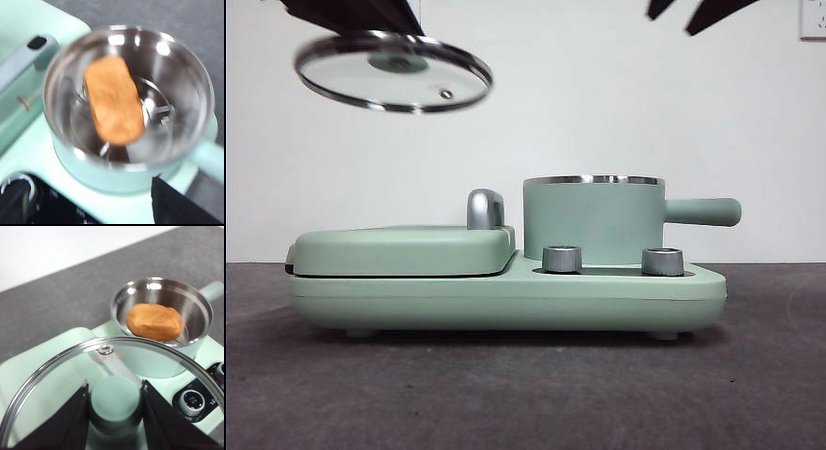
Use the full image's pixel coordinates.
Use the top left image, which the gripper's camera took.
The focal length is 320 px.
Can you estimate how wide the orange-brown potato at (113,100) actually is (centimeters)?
That'd be about 4.6 cm.
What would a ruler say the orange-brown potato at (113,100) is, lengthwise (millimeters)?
It's about 89 mm long.
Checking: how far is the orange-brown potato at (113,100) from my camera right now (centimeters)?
Close to 28.8 cm.
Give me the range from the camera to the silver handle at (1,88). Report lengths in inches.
Roughly 12.3 in from the viewpoint.
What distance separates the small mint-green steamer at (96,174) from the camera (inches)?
Maybe 11.0 in.
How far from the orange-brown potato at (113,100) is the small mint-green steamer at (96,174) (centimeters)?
Best guess: 6.8 cm.
